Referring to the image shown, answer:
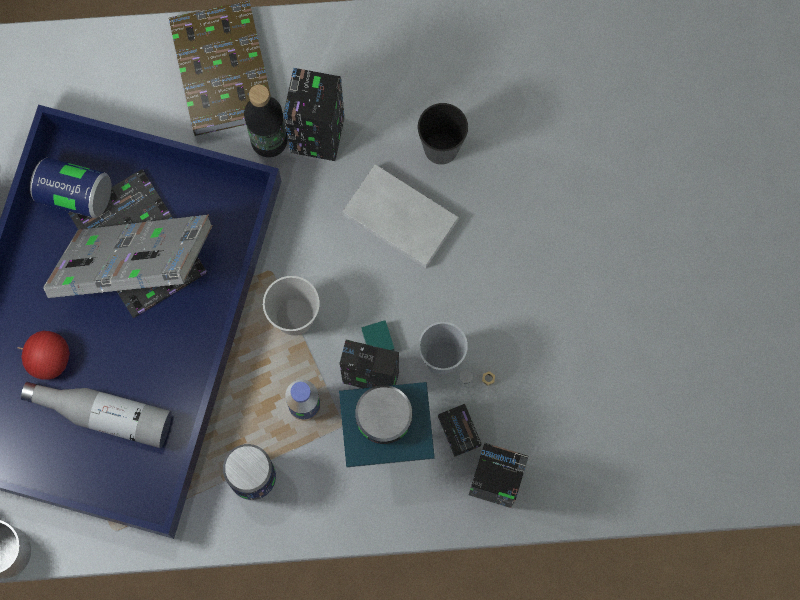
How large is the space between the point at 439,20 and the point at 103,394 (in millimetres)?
828

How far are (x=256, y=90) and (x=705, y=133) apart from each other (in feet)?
2.473

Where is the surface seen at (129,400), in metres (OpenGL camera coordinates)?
(-0.422, -0.157, -2.889)

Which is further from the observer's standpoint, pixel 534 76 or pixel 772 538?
pixel 772 538

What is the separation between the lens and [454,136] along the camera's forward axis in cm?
301.4

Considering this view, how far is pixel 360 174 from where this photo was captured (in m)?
3.015

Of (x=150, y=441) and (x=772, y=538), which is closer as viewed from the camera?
(x=150, y=441)

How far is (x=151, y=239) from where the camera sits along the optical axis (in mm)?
2887

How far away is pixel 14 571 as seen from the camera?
2.838 m

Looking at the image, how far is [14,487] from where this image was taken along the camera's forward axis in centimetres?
282.9

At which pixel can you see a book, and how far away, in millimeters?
[129, 256], 2861 millimeters

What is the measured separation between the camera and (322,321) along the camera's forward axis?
2963mm

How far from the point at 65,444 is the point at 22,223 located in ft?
1.210

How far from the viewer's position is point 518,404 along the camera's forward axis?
9.627 ft

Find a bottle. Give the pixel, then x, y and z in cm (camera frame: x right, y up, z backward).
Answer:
[265, 123], at (-20.8, 27.3, -287.0)

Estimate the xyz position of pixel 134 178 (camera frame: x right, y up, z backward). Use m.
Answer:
(-0.430, 0.197, -2.999)

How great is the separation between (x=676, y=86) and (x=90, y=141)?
3.165 feet

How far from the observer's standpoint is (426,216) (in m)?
2.977

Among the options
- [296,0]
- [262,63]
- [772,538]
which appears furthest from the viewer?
[296,0]
